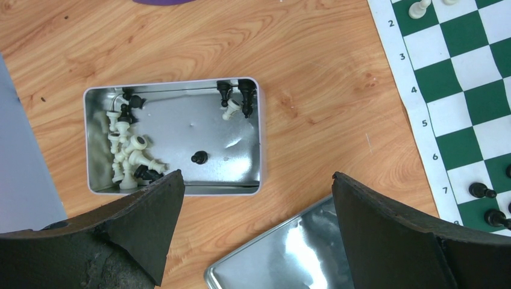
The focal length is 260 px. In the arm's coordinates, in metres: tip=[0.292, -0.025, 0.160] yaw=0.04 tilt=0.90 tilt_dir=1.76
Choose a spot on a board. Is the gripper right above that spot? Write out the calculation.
Board: at (448, 48)
Spot straight below the gripper: (281, 161)
Error right in the picture ≈ 0.170 m
Error up in the picture ≈ 0.121 m
Picture right, in the arm's axes = (cos(yaw), sin(yaw)) = (cos(0.04), sin(0.04)) = (0.999, 0.040)
Picture up, in the arm's axes = (-sin(yaw), cos(yaw)) = (-0.040, 0.999)
Move = error right * picture right + error up * picture up = 0.170 * (0.999, 0.040) + 0.121 * (-0.040, 0.999) = (0.165, 0.128) m
Goal = tip + move = (0.292, -0.025) + (0.165, 0.128) = (0.457, 0.103) m
Distance to move = sqrt(0.165^2 + 0.128^2) = 0.209 m
Lined up (within 0.02 m)? 0.209 >= 0.02, so no
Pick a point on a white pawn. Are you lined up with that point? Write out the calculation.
White pawn: at (137, 159)
Spot straight below the gripper: (281, 161)
Error right in the picture ≈ -0.165 m
Error up in the picture ≈ 0.000 m
Picture right, in the arm's axes = (cos(yaw), sin(yaw)) = (cos(0.04), sin(0.04)) = (0.999, 0.040)
Picture up, in the arm's axes = (-sin(yaw), cos(yaw)) = (-0.040, 0.999)
Move = error right * picture right + error up * picture up = -0.165 * (0.999, 0.040) + 0.000 * (-0.040, 0.999) = (-0.165, -0.007) m
Goal = tip + move = (0.292, -0.025) + (-0.165, -0.007) = (0.127, -0.032) m
Distance to move = sqrt((-0.165)^2 + (-0.007)^2) = 0.165 m
Lined up (within 0.02 m)? 0.165 >= 0.02, so no
